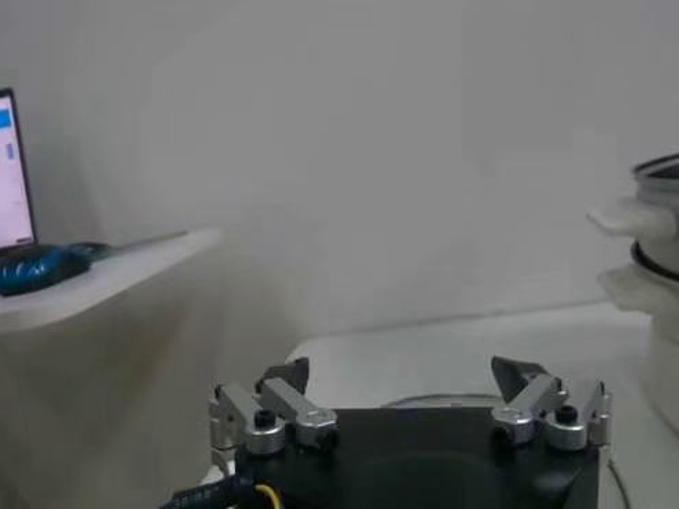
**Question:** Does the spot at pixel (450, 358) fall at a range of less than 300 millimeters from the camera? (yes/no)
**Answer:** No.

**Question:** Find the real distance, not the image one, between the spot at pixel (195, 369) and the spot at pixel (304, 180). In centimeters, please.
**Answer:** 39.7 centimeters.

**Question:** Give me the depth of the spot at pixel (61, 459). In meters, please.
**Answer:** 0.944 meters.

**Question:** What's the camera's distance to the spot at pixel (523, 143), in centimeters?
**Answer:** 62.7 centimeters.

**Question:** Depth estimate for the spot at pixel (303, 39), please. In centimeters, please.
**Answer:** 66.1 centimeters.

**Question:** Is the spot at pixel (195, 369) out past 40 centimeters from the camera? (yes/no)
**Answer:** Yes.

